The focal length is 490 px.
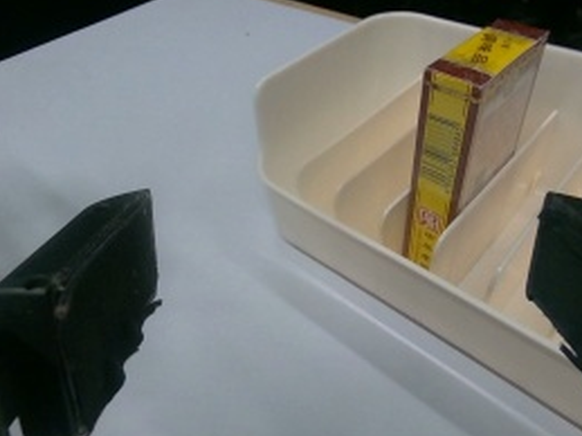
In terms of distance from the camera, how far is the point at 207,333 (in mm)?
252

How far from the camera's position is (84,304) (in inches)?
2.72

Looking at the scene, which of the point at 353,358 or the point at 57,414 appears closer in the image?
the point at 57,414

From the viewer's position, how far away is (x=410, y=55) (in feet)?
0.99

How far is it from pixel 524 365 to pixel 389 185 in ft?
0.33

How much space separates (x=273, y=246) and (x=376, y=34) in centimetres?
14.3

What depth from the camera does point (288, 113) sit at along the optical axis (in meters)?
0.27

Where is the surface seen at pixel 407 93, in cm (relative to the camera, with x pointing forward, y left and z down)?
(28.4, -6.9, -7.4)

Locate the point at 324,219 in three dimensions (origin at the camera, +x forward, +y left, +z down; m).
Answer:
(0.232, -0.016, 0.000)

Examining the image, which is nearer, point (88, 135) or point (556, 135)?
point (556, 135)

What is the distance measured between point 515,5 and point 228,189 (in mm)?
2030

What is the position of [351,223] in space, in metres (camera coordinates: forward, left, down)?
(0.237, -0.029, 0.003)

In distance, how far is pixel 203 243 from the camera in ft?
0.97

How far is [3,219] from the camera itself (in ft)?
1.07

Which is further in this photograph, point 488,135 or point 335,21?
point 335,21

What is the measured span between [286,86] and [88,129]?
0.22 m

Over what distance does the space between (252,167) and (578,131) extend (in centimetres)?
20.2

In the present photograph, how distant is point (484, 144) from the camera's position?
19.6cm

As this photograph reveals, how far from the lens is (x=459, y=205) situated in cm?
20.8

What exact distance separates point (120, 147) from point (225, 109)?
0.09m

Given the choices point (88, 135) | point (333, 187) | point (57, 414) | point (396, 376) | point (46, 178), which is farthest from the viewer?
point (88, 135)

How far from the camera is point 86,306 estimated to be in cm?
6.9

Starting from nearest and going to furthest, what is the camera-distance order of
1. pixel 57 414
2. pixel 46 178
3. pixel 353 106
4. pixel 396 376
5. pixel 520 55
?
1. pixel 57 414
2. pixel 520 55
3. pixel 396 376
4. pixel 353 106
5. pixel 46 178
